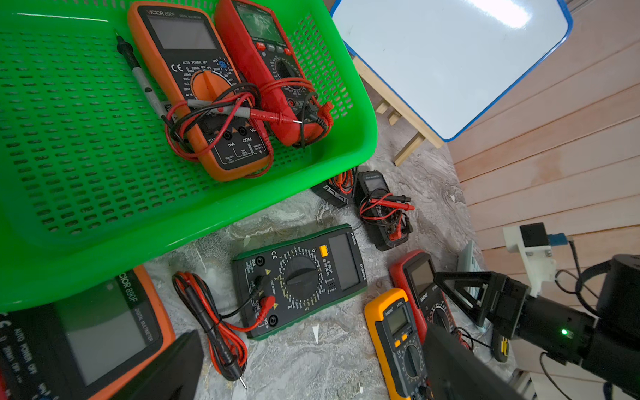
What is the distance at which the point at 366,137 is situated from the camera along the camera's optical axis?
0.936 ft

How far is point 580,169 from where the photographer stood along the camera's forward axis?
50.6cm

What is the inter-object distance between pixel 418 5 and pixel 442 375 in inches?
15.14

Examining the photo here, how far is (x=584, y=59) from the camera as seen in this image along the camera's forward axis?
0.498 meters

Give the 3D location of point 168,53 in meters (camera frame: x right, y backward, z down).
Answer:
(-0.141, -0.218, -0.127)

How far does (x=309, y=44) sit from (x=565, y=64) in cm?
57.1

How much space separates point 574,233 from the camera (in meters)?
0.514

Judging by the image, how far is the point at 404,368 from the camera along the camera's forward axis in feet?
0.979

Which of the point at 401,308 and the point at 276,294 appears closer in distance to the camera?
the point at 276,294

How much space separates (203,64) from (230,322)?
0.786 ft

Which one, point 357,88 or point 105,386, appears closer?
point 105,386

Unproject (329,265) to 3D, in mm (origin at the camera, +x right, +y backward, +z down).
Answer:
(10, -280, 73)

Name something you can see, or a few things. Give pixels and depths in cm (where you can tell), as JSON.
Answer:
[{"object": "whiteboard", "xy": [438, 60], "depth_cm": 35.6}, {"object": "basket", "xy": [89, 244]}]

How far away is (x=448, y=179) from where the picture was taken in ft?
1.992

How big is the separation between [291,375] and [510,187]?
63.7 centimetres

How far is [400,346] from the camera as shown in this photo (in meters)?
0.304

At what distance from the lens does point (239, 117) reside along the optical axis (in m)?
0.247

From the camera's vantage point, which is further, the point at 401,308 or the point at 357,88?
the point at 401,308
